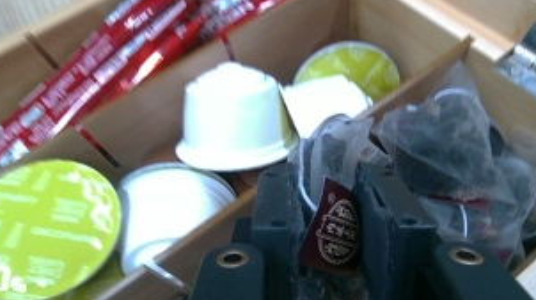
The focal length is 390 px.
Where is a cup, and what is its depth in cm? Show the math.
Location: (238, 135)
Edges: (233, 170), (248, 68)
Size in pixels = √((248 − 233)² + (170 − 68)²) = 103 px
Actual size ≈ 4.2 cm
Depth = focal length × actual size ÷ size in pixels = 390 × 4.2 ÷ 103 = 15.9 cm
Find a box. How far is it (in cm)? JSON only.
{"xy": [421, 4], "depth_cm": 15.9}
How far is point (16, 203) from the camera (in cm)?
13.7
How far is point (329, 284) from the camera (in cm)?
9.8
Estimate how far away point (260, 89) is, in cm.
15.2
